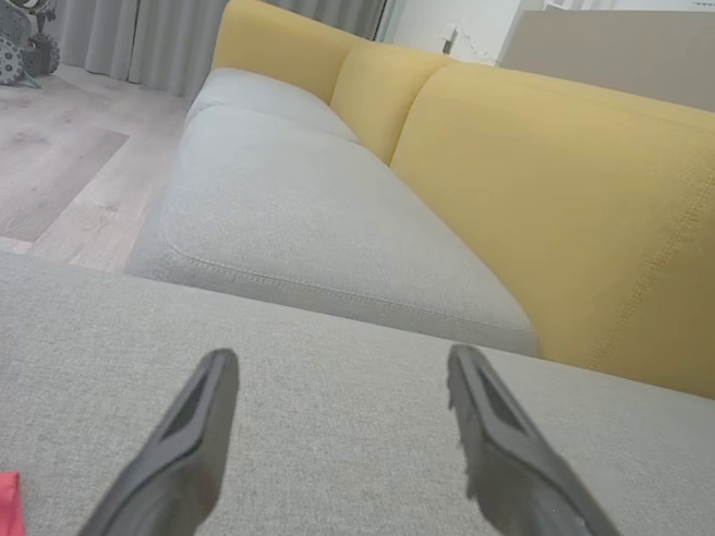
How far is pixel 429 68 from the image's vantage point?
1.693 m

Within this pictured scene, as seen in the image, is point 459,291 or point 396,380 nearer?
point 396,380

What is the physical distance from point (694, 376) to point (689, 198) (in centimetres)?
26.9

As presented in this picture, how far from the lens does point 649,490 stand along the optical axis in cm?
37.7

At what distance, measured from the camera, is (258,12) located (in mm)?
2661

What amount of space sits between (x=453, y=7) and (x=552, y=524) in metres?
2.615

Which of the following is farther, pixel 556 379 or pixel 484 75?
pixel 484 75

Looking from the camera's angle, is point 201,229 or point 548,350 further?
point 548,350

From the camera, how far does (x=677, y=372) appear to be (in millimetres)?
758

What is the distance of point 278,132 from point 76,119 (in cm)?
136.8

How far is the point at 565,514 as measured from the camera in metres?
0.068

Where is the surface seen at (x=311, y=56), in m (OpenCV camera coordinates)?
(-0.229, -1.039, 2.716)

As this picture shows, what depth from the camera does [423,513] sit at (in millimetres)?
286

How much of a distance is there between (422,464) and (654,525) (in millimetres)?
164

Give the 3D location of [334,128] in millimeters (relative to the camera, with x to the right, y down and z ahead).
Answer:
(-78, -461, 1817)

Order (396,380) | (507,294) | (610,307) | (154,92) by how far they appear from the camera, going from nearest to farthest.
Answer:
(396,380)
(610,307)
(507,294)
(154,92)

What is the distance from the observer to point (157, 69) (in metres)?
3.380

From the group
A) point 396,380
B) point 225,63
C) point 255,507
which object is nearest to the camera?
point 255,507

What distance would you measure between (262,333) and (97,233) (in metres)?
1.097

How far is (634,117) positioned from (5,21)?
2.700m

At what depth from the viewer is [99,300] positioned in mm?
392

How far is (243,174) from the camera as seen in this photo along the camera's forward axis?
2.910ft

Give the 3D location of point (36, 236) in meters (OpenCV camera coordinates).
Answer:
(-0.739, -0.073, 1.207)
